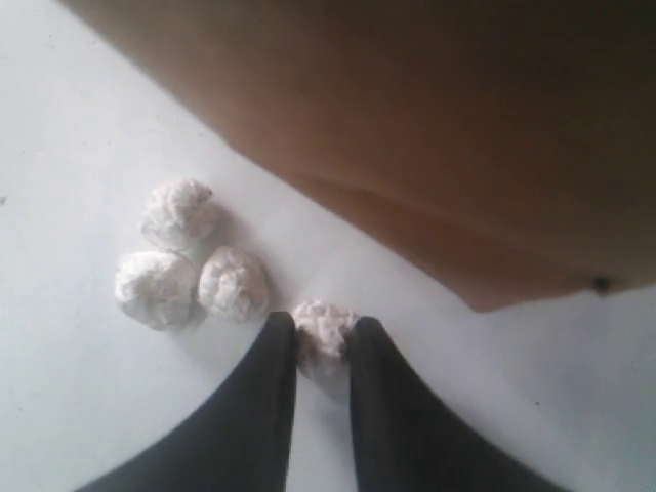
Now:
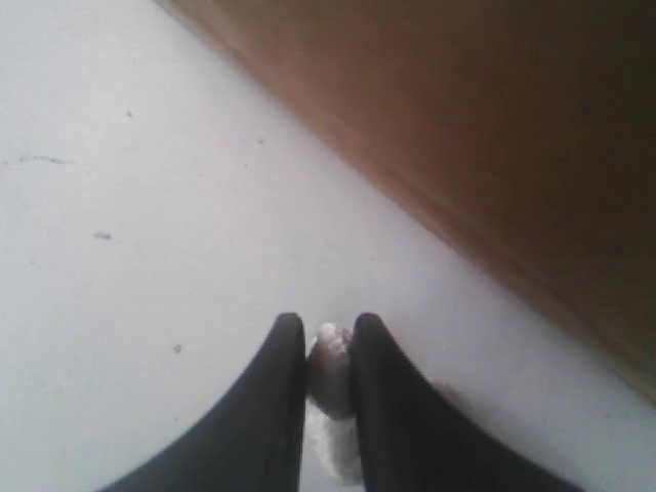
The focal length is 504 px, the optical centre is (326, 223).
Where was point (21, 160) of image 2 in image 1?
out of view
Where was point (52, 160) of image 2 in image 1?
out of view
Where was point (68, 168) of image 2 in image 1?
out of view
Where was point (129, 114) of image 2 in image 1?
out of view
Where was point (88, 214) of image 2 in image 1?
out of view
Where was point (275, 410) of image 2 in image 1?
on the gripper
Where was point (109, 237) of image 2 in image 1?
out of view
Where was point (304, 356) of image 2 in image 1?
on the gripper
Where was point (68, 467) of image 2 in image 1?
out of view
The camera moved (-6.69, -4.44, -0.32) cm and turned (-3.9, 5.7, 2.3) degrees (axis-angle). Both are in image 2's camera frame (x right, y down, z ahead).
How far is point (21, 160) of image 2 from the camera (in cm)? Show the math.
In image 1: out of view, so can't triangulate
Depth by eye ≈ 13.8 cm
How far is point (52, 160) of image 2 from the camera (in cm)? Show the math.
In image 1: out of view, so can't triangulate
Depth by eye ≈ 13.8 cm
